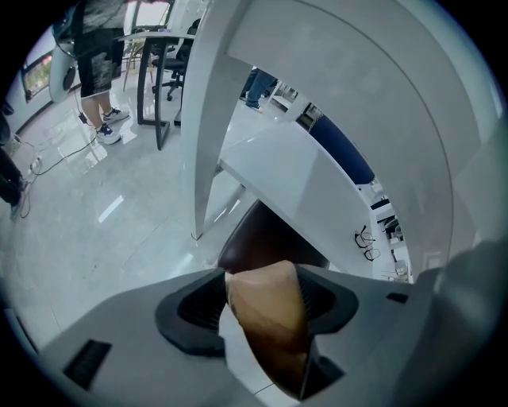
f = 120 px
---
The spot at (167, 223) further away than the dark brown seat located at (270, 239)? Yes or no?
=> Yes.
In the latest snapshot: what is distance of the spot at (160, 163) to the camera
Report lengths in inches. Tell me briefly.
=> Depth: 26.4 inches.
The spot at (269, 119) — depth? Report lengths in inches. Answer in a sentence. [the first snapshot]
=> It's roughly 63.5 inches from the lens.
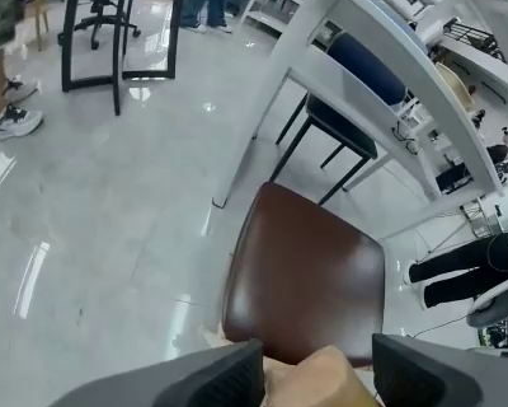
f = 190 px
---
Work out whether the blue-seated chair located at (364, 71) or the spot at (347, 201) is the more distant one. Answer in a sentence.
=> The farther one is the spot at (347, 201).
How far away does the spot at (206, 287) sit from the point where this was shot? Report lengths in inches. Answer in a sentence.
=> The spot at (206, 287) sits about 25.1 inches away.
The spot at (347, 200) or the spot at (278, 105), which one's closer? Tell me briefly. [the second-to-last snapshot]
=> The spot at (347, 200).
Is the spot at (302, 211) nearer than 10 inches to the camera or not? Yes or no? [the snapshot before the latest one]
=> Yes.
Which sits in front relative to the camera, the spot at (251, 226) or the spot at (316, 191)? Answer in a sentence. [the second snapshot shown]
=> That would be the spot at (251, 226).
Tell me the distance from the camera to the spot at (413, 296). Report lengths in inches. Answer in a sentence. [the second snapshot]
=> I'd estimate 36.4 inches.
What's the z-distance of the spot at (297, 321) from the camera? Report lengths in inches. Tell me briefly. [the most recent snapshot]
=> Roughly 10.7 inches.
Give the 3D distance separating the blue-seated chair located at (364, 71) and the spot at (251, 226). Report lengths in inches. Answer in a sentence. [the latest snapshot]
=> It's about 35.7 inches.
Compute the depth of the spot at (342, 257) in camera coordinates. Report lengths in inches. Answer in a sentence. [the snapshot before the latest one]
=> The spot at (342, 257) sits about 8.7 inches away.
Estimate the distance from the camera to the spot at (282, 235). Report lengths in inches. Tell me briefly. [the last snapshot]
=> 13.9 inches from the camera.
